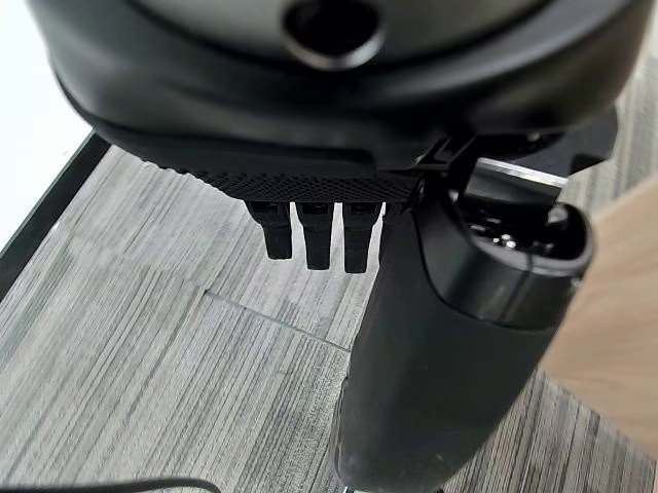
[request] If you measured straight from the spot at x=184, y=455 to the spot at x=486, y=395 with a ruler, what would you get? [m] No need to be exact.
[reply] Roughly 0.56 m.
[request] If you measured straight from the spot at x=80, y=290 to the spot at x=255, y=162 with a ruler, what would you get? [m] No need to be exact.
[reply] Roughly 0.65 m.
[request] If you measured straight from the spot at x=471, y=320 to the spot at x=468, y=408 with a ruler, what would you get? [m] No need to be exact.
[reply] Roughly 0.03 m.
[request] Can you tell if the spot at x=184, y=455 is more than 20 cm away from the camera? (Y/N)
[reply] Y.
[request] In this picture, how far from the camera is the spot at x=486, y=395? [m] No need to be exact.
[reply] The camera is 0.07 m from the spot at x=486, y=395.
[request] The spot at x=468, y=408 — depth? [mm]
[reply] 75 mm from the camera.
